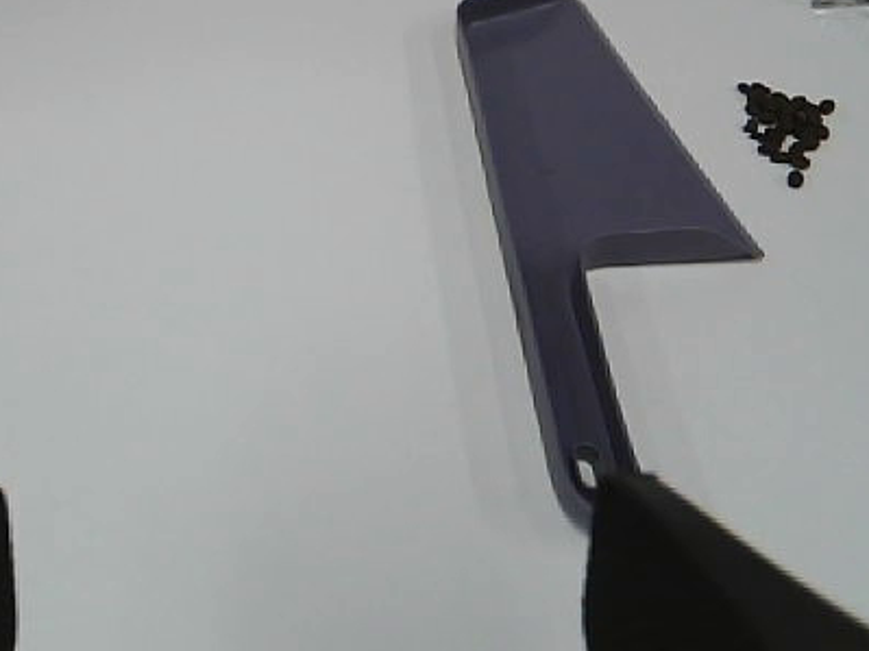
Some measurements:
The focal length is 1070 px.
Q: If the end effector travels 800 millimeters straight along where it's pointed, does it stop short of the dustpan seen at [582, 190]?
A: no
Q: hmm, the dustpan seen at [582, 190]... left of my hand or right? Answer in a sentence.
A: Measured against the claw, the dustpan seen at [582, 190] lies right.
